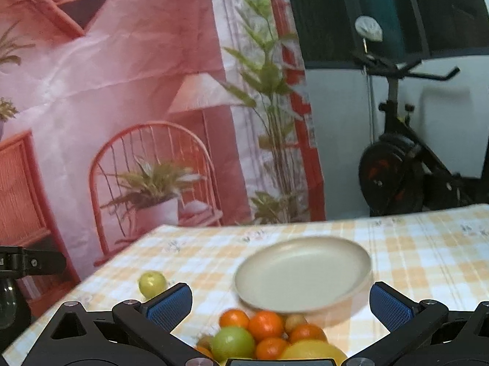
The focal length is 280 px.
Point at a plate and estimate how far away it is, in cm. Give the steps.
Position in the image: (304, 276)
Opposite edges: (233, 283), (372, 267)
Apparent span = sqrt((372 - 233)^2 + (283 - 267)^2) = 140 px
Real span: about 19.4 cm
Distance from the camera = focal length * real span / apparent span = 280 * 19.4 / 140 = 38.8 cm
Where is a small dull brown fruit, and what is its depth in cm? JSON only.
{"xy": [295, 322], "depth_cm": 28.0}
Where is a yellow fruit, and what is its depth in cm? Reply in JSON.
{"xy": [313, 350], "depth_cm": 20.0}
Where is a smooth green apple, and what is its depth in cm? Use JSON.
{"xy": [233, 344], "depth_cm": 24.4}
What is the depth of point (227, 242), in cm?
57.7
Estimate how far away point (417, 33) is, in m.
1.253
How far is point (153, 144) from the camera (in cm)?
73.7
